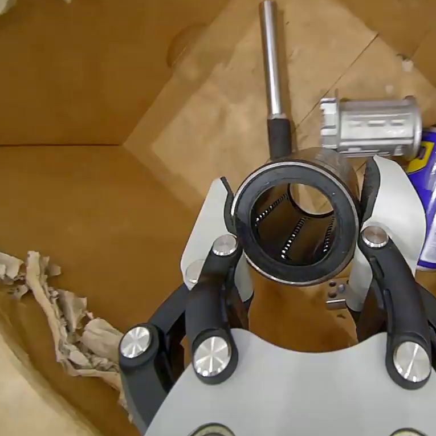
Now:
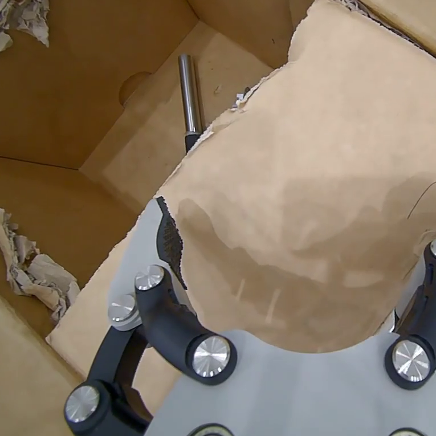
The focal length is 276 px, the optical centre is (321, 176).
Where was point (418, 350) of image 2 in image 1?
on the gripper
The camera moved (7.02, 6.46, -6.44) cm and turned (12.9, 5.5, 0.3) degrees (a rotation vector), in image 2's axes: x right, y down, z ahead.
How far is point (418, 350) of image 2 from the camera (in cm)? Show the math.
In image 1: it moves with the camera, so can't triangulate
Depth: about 6.1 cm
